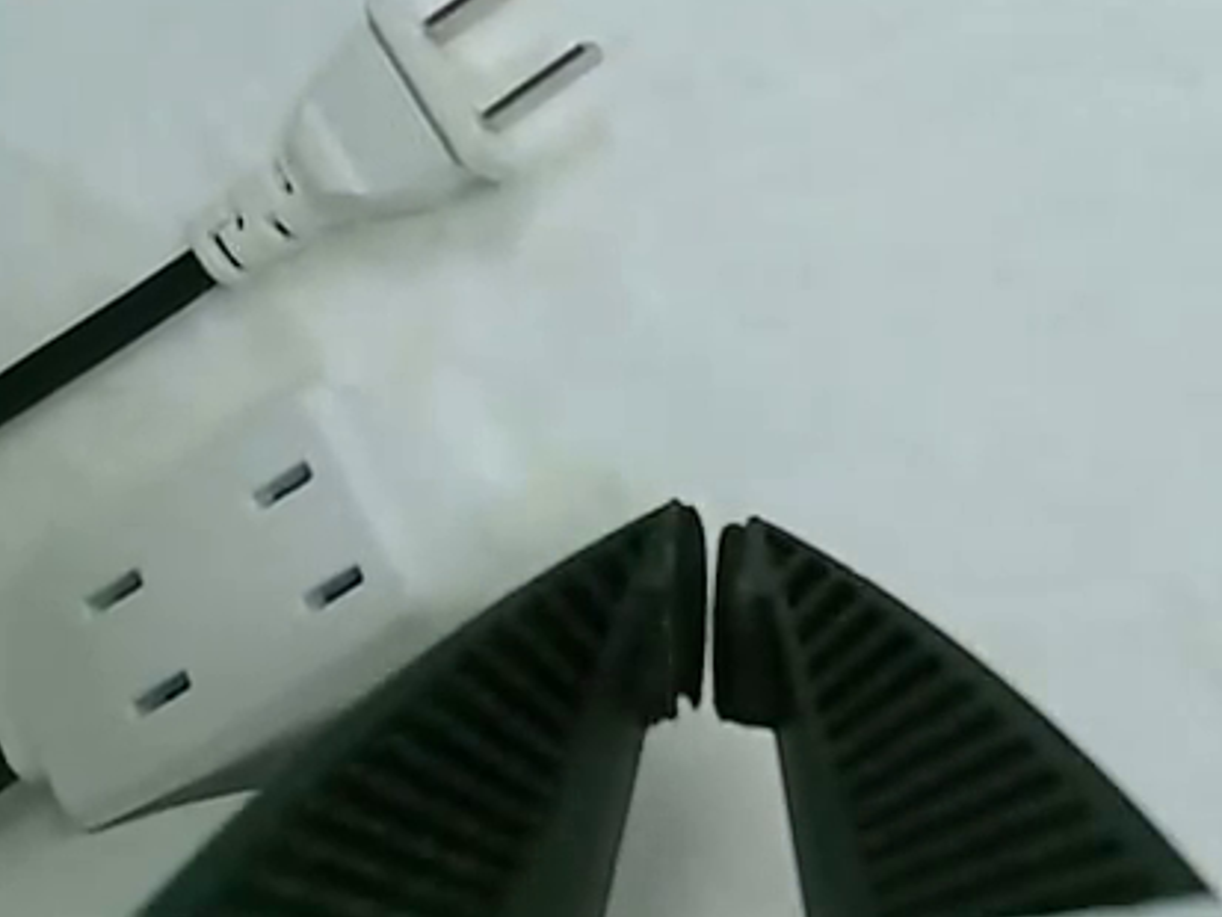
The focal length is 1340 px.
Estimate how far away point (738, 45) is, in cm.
16.3
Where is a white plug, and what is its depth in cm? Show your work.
Position in the image: (397, 125)
Edges: (349, 35), (419, 208)
Size in pixels = √((419 - 349)² + (208 - 35)²) = 187 px
Real size ≈ 2.1 cm
Distance = focal length · real size / size in pixels = 1340 · 2.1 / 187 = 15.0 cm
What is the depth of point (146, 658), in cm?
14.1
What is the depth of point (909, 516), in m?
0.15
